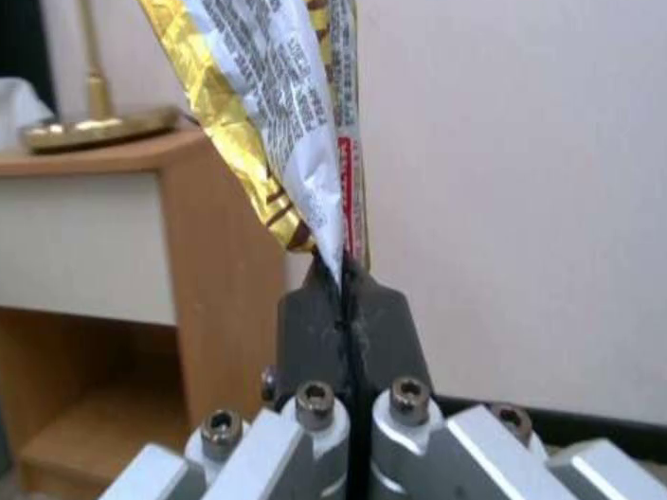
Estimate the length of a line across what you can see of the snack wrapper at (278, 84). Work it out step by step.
Physical size ≈ 3.6 cm
Opposite edges: (200, 124), (322, 63)
Size in the image = √((322 − 200)² + (124 − 63)²) = 136 px
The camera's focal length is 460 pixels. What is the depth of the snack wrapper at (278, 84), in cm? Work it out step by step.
Distance = focal length × physical size / size in the image = 460 × 3.6 / 136 = 12.2 cm
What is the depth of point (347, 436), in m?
0.09
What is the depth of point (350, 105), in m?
0.14
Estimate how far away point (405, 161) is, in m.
0.75
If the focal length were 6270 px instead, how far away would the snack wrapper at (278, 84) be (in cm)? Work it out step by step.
Distance = focal length × physical size / size in the image = 6270 × 3.6 / 136 = 166.0 cm
